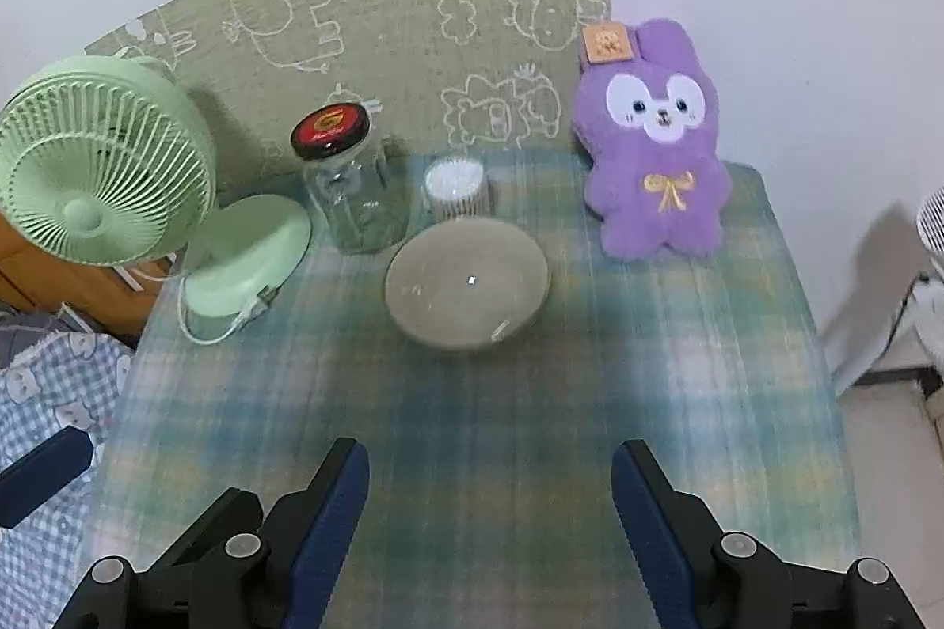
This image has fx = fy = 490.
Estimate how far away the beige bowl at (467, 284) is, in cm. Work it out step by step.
Actual size ≈ 12.2 cm
Edge pixels: (389, 311), (543, 256)
Size in the image = sqrt((543 - 389)^2 + (311 - 256)^2) = 164 px
Distance = focal length * actual size / size in the image = 490 * 12.2 / 164 = 36.5 cm
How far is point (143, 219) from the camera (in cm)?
30.0
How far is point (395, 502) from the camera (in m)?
0.343
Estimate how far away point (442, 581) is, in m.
0.306
